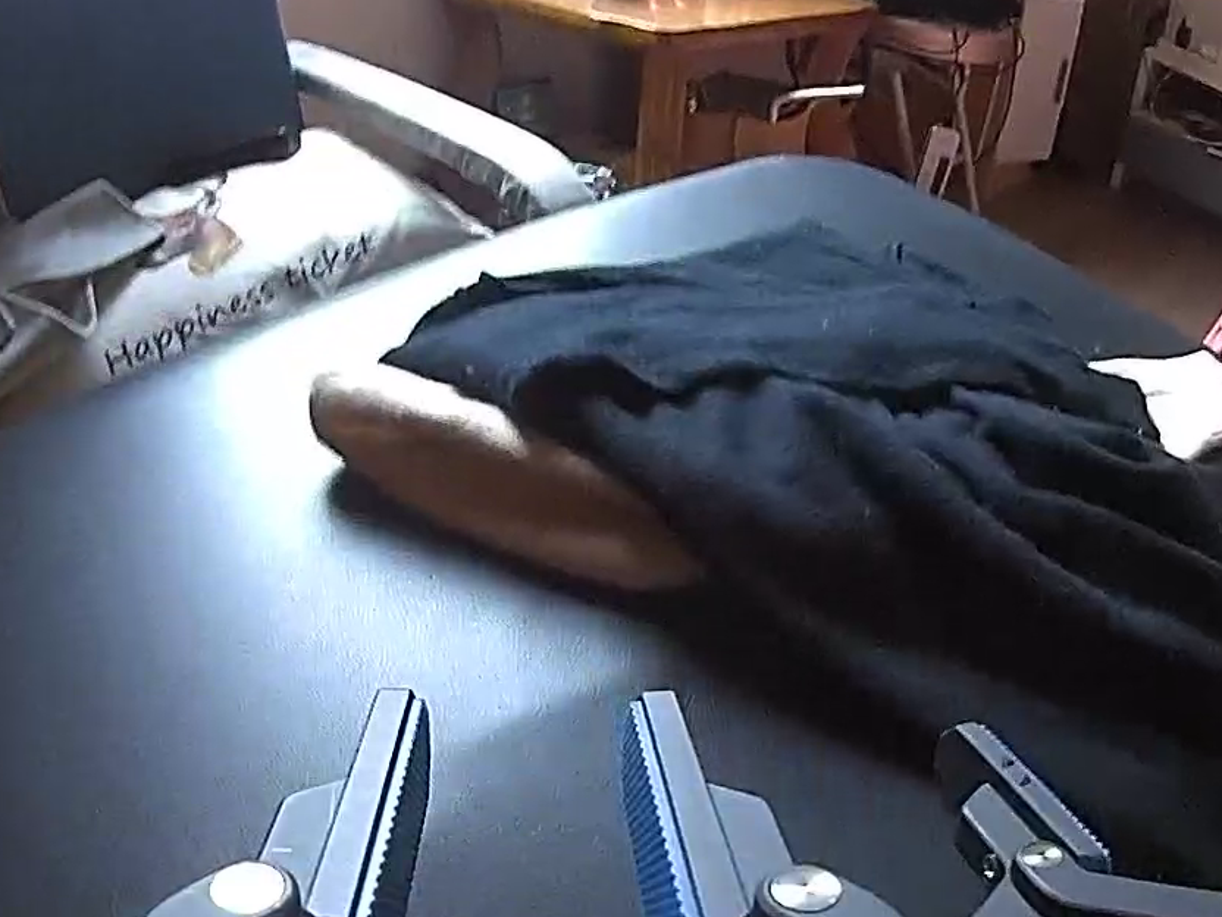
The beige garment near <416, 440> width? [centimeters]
5.6 cm
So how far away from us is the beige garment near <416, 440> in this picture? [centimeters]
42.8 cm
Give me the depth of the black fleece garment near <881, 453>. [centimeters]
36.0 cm
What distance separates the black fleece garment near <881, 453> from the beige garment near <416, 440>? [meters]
0.212 m
